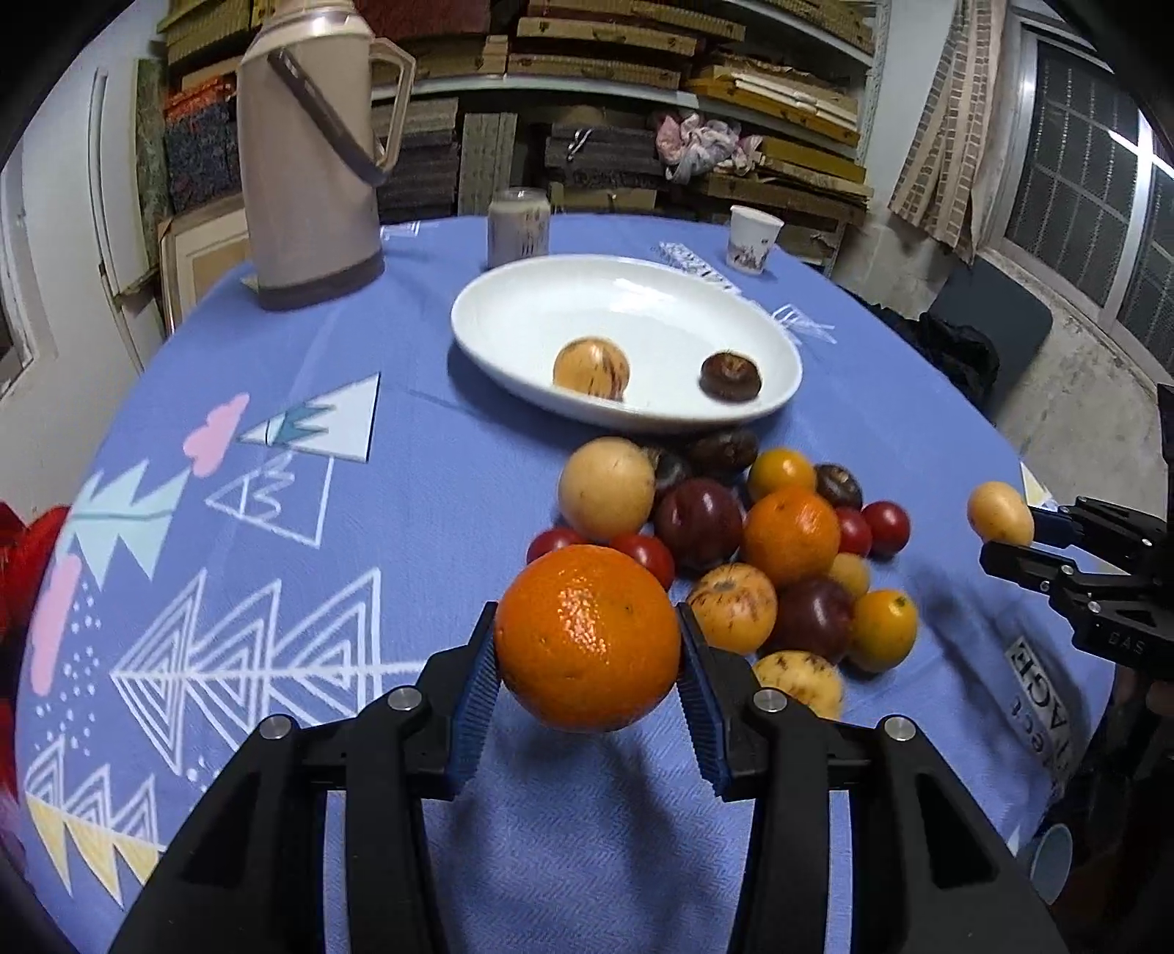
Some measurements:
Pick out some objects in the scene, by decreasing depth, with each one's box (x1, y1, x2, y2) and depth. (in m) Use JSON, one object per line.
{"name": "white paper cup", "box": [726, 205, 784, 274], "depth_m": 0.477}
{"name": "metal can", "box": [487, 187, 551, 269], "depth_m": 0.376}
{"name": "white plate", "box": [451, 255, 802, 433], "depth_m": 0.331}
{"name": "red cherry tomato", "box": [861, 501, 911, 558], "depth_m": 0.209}
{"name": "red cherry tomato", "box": [836, 507, 873, 556], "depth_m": 0.201}
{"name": "red cherry tomato", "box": [526, 527, 587, 564], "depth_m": 0.183}
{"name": "red cherry tomato", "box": [609, 533, 675, 590], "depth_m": 0.181}

